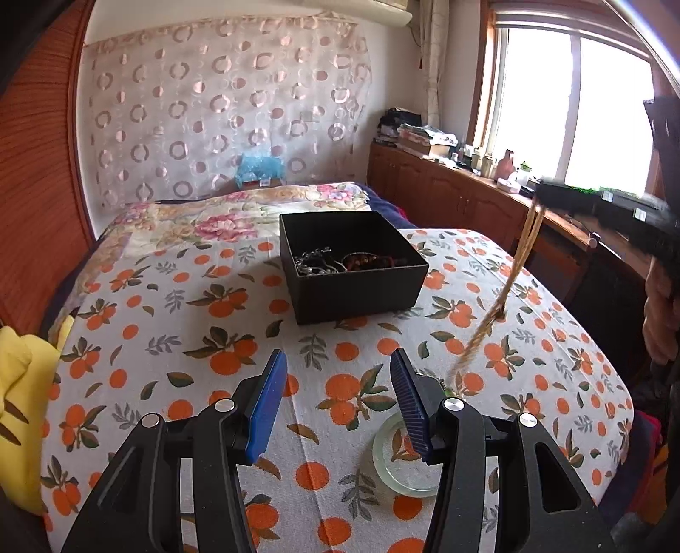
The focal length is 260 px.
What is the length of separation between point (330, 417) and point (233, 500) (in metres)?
0.141

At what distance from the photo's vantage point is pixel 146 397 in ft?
0.511

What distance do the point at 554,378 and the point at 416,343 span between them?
6.99 inches

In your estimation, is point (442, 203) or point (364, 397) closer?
point (364, 397)

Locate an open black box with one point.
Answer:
(352,266)

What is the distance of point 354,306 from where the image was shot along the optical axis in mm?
245

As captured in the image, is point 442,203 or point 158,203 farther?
point 442,203

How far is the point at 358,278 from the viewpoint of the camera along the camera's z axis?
0.731 ft

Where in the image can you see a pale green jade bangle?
(397, 460)

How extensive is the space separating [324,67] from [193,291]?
2114mm

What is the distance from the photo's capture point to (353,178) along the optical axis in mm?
2194

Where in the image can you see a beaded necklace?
(516, 264)

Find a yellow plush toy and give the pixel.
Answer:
(21, 383)

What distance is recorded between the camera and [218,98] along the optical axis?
1364 mm

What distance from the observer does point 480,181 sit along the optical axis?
125.9 centimetres

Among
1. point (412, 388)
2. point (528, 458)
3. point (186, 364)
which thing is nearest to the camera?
point (528, 458)

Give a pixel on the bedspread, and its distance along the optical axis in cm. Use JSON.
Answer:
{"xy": [177, 323], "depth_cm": 22.0}

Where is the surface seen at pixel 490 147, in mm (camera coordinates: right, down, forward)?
(1171, -1100, 1570)

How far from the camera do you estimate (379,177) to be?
210.7 centimetres

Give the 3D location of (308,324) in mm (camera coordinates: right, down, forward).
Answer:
(-29, 33, 243)

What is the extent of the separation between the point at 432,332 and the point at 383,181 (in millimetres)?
2071

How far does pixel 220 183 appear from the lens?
1.776m
